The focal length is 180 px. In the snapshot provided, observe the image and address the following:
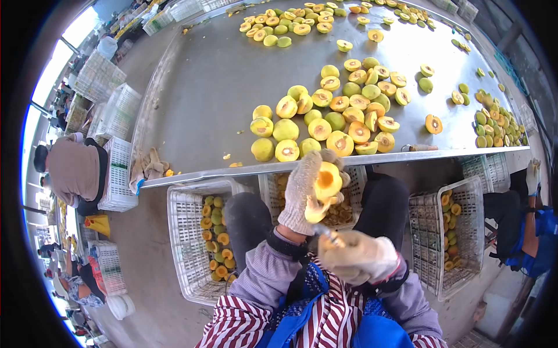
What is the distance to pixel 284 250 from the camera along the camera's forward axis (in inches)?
10.20

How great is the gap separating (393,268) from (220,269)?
849 mm

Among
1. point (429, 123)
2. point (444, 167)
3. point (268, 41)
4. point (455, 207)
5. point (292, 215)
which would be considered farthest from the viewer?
point (444, 167)

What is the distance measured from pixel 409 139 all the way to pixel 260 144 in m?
0.44

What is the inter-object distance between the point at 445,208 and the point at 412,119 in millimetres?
644

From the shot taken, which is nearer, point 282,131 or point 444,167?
point 282,131

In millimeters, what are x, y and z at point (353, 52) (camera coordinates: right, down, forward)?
(225, -462, 526)

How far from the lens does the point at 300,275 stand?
0.36 meters

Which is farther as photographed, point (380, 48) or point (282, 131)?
point (380, 48)

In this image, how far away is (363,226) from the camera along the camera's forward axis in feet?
1.40

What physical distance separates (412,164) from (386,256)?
823mm

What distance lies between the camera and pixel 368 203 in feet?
1.49

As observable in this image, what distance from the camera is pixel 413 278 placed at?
0.23m

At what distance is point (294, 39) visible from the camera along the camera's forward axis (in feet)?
1.87

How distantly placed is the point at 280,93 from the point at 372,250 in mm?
488

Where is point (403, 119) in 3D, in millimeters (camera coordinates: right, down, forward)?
(352, -178, 470)

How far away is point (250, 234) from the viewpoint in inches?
15.06

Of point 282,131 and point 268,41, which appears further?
point 268,41

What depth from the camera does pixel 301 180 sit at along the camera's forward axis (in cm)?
26.0

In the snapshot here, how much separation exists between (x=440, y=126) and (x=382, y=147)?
0.25 m

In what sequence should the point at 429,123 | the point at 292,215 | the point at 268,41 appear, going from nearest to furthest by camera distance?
the point at 292,215, the point at 429,123, the point at 268,41

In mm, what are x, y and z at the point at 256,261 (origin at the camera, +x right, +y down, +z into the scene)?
(-59, 138, 259)

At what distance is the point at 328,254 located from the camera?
0.21 meters
